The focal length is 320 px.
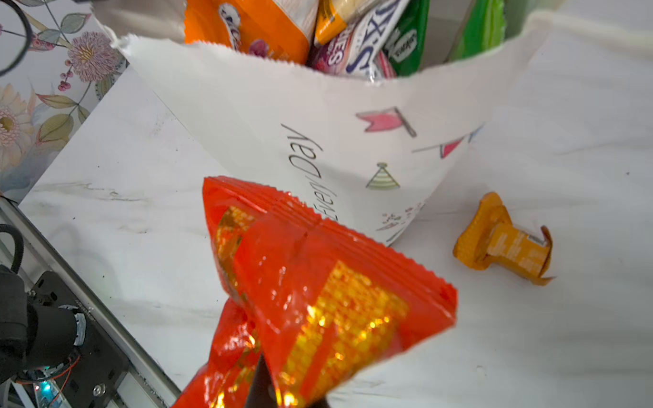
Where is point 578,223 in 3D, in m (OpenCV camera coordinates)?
(0.223, 0.015, 0.323)

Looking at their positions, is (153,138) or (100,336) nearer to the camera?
(100,336)

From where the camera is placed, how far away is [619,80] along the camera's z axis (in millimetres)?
362

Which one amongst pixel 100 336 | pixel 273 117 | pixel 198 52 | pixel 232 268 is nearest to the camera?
pixel 232 268

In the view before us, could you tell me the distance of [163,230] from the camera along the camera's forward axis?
401 millimetres

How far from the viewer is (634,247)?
0.310m

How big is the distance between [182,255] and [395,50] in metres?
0.326

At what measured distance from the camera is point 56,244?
428 millimetres

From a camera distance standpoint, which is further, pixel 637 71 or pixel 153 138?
pixel 153 138

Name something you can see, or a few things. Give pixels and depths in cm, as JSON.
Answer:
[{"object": "desk", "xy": [604, 353], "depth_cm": 28.9}]

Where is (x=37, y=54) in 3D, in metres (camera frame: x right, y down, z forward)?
(-0.486, -0.234, 0.460)

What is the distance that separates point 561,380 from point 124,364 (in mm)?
413

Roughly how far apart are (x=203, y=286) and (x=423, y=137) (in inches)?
12.63

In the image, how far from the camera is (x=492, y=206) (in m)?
0.321

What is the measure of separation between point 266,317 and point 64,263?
48.9cm

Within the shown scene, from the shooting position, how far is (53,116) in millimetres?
515

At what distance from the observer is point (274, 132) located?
14.8cm

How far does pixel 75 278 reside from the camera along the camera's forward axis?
1.303 feet
